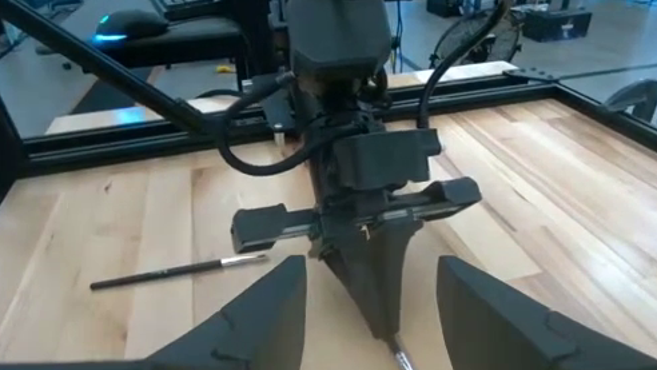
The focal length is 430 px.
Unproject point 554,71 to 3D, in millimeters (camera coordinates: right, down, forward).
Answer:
(1654, -826, 3160)

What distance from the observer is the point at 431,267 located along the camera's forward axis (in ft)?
1.143

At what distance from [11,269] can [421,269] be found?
345 mm

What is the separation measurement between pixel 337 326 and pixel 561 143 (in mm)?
379

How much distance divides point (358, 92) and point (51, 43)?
13.86 inches

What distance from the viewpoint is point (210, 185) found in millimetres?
467

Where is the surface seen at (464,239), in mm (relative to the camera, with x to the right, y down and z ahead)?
(119, 48, 376)

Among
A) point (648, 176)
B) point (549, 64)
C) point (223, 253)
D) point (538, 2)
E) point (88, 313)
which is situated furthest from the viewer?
point (538, 2)

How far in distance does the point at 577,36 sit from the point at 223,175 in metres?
4.306

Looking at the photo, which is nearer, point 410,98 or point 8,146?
point 8,146

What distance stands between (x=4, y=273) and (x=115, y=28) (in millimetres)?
526

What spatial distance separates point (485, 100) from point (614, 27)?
175.68 inches

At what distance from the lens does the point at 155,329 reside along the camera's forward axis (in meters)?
0.307

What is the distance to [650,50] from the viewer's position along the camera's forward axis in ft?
11.458

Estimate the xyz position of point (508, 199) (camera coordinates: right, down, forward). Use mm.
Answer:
(177, 15, 425)

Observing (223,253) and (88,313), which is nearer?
(88,313)

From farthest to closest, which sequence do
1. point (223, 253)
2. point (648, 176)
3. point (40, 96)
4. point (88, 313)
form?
point (40, 96)
point (648, 176)
point (223, 253)
point (88, 313)

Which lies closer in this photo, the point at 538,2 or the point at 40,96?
the point at 40,96

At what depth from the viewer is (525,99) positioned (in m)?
0.629

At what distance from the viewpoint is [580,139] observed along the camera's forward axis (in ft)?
1.725

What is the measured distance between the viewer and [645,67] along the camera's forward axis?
315.4 centimetres

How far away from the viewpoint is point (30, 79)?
3.355 meters

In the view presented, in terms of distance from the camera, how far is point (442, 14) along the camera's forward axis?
438.7 cm
